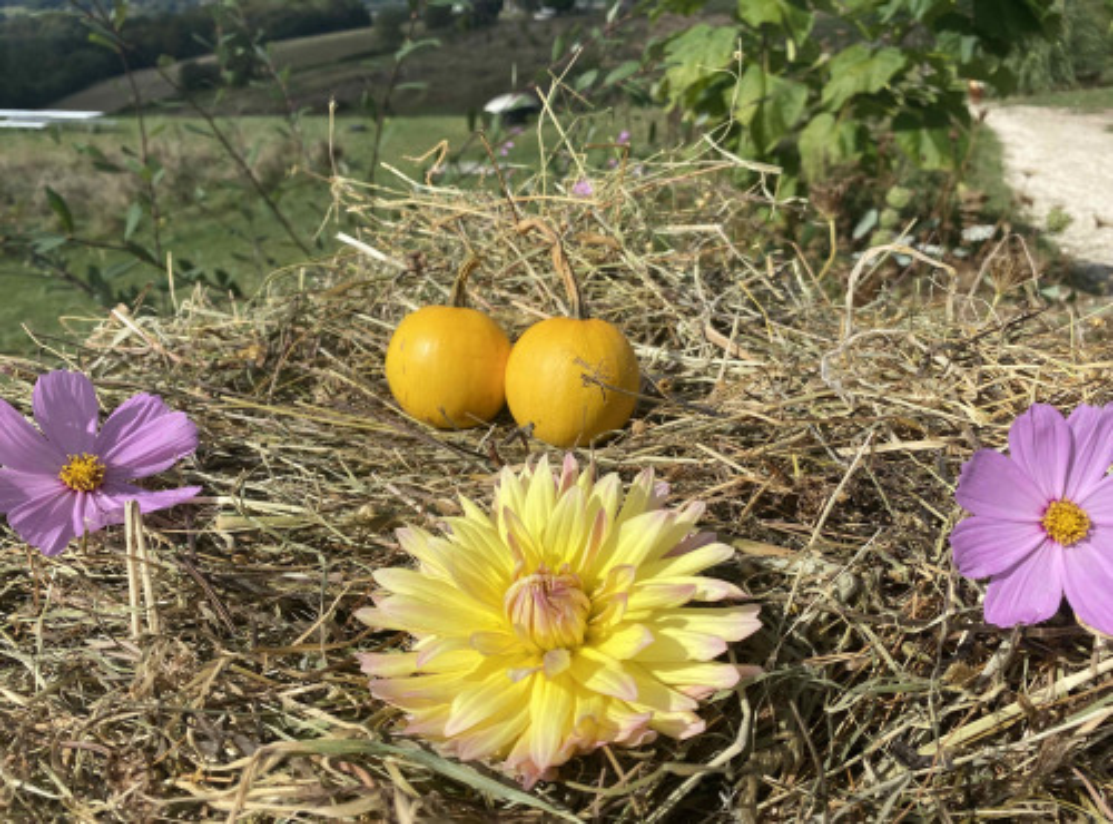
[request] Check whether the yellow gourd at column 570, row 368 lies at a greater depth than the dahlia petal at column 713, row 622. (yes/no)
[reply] Yes.
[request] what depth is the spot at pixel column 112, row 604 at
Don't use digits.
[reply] Fifty-six centimetres.
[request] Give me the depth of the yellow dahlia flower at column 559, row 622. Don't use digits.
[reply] Forty-nine centimetres.
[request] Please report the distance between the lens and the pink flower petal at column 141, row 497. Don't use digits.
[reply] Fifty-nine centimetres.
